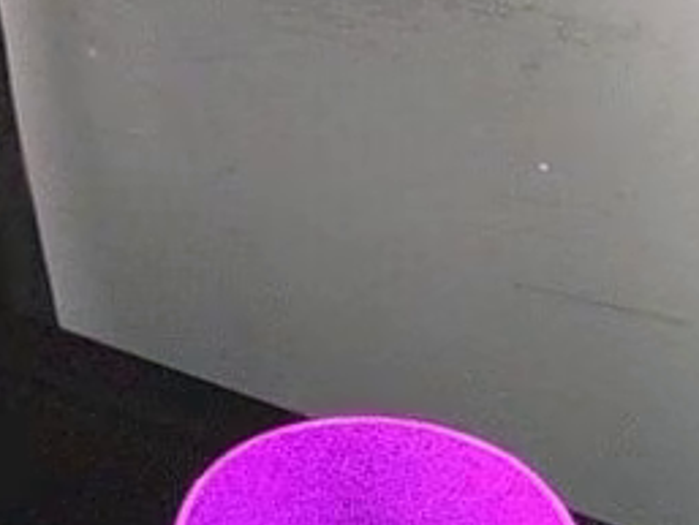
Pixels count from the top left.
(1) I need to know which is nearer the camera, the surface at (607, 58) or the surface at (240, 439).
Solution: The surface at (240, 439) is the nearer one.
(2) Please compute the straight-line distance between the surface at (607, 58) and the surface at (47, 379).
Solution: Around 39.7 cm.
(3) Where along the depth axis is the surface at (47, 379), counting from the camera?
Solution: Somewhere near 53.9 cm.
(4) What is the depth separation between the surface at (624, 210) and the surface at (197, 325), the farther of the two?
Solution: The surface at (197, 325) sits 24.4 cm further back.
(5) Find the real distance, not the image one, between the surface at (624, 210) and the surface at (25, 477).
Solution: Best guess: 42.7 cm.
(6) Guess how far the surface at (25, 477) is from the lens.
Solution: Around 46.9 cm.
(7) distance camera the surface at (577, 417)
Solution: Depth: 79.3 cm.
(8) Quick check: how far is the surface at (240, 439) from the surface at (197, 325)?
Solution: About 47.6 cm apart.
